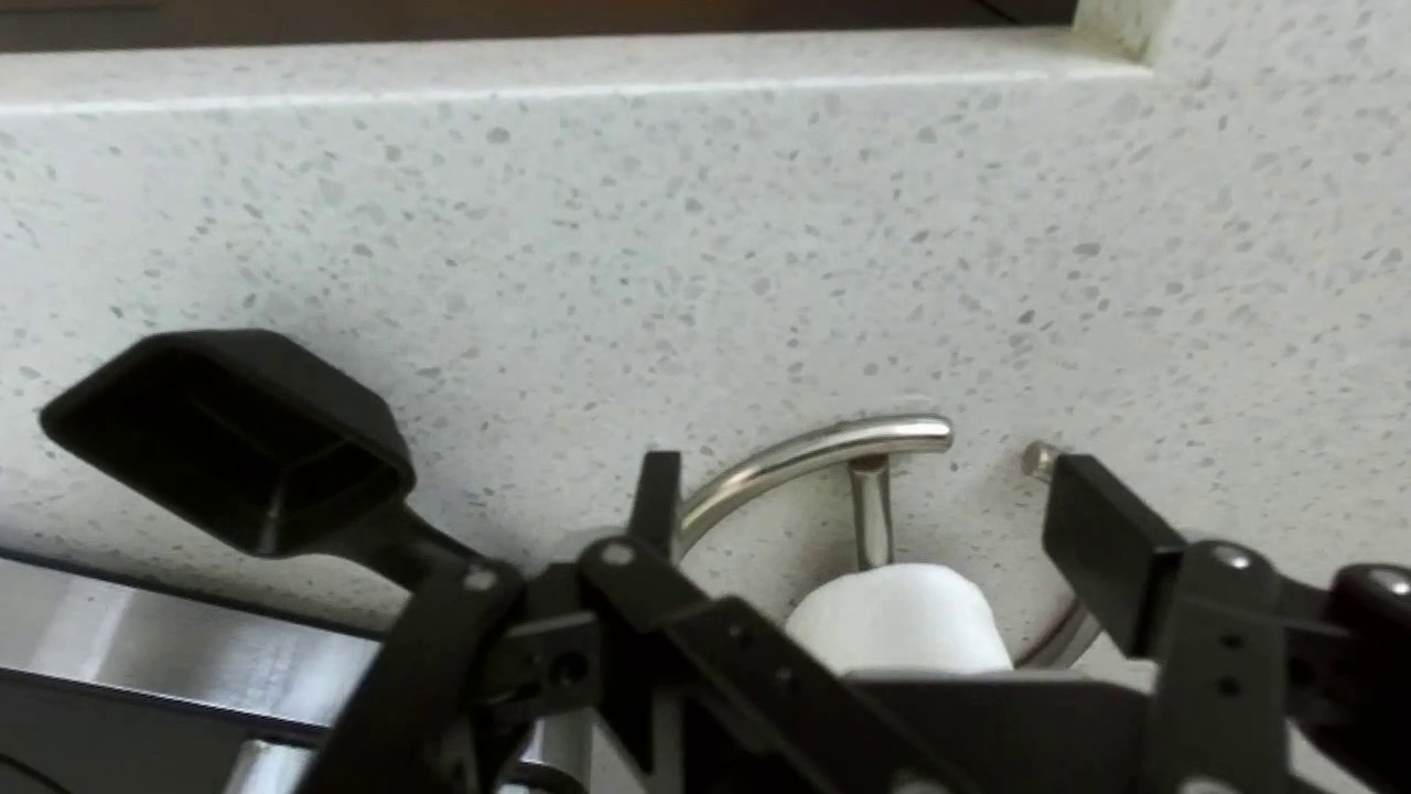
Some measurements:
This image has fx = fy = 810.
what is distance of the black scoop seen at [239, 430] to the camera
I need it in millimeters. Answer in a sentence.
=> The black scoop seen at [239, 430] has a depth from the camera of 174 mm.
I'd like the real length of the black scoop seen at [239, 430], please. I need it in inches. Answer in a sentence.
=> At its longest, the black scoop seen at [239, 430] measures roughly 2.9 in.
